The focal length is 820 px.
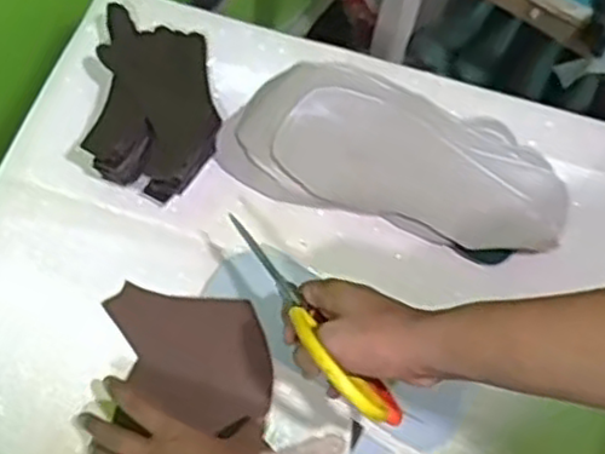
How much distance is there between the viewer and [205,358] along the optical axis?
0.699 meters

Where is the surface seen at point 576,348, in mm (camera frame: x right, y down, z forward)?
(151, 69, 471)

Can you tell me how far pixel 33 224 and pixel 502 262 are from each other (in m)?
0.430

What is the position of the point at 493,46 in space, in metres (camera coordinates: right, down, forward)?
(0.303, -0.287, 1.424)

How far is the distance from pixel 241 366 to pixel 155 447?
0.133 m

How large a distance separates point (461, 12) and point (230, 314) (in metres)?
0.860

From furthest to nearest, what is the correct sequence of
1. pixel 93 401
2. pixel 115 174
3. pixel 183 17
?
pixel 183 17 → pixel 115 174 → pixel 93 401

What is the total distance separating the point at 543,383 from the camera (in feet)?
1.647

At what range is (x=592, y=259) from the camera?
2.497ft

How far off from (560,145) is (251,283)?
32.0 centimetres

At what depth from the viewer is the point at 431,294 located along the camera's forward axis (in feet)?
2.490

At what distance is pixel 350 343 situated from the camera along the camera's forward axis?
563mm

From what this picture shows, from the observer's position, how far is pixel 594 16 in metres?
1.028

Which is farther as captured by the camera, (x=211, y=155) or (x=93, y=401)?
(x=211, y=155)

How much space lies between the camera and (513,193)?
0.766 meters

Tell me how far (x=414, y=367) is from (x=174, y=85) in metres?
0.374

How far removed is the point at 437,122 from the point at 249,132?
0.570ft

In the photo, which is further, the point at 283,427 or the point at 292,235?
the point at 292,235

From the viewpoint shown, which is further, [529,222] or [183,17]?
[183,17]

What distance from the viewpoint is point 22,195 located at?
2.469ft

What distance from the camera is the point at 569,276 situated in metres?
0.760

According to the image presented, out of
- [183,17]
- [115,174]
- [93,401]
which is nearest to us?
[93,401]

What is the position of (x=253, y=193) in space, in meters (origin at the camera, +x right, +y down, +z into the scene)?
(-0.048, -0.030, 0.776)
